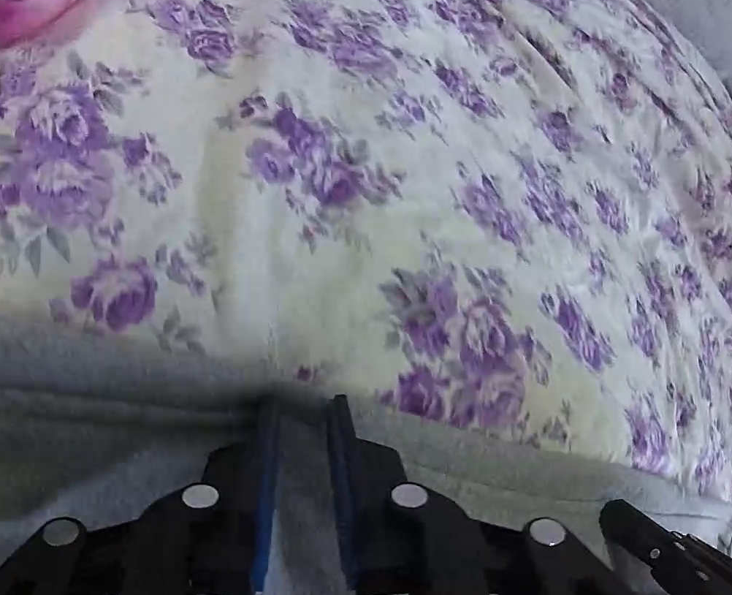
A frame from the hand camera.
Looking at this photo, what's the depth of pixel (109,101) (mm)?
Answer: Pixel (109,101) sits about 112 mm away.
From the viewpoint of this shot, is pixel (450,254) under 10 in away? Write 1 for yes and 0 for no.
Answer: 1
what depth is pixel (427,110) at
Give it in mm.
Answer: 216 mm from the camera.
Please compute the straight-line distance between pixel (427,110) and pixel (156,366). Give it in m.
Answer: Just about 0.183 m.
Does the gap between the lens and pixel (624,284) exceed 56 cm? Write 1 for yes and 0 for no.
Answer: 0
